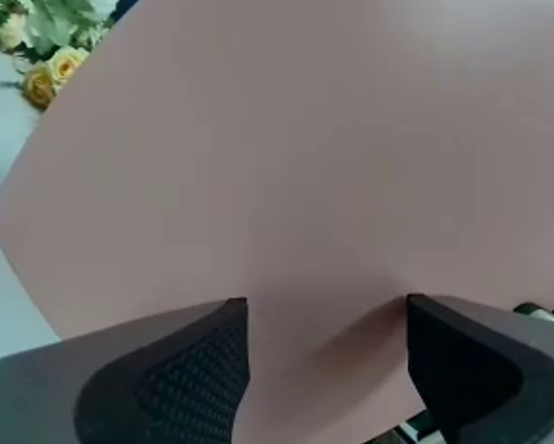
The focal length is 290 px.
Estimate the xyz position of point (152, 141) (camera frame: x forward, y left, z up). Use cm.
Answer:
(8.9, 4.1, 2.5)

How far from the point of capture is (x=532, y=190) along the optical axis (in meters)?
0.08

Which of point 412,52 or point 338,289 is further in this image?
point 338,289

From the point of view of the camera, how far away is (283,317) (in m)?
0.10

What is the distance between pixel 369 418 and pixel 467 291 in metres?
0.07

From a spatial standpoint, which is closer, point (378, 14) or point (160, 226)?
point (378, 14)

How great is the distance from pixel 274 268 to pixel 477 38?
0.11 m

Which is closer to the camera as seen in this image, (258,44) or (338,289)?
(258,44)

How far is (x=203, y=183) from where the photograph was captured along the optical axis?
0.09 meters

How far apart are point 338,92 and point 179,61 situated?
51 mm

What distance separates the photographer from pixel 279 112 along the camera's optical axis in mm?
83

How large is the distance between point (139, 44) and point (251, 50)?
38 mm

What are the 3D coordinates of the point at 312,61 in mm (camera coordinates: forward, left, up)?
(77, -9, 48)

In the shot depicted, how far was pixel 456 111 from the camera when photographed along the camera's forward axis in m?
0.08

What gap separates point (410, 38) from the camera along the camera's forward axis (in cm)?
7.2

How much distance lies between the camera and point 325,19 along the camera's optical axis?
0.237 ft

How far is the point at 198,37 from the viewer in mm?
77

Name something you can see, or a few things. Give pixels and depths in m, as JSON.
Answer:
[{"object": "pink file box", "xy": [332, 105], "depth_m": 0.081}]
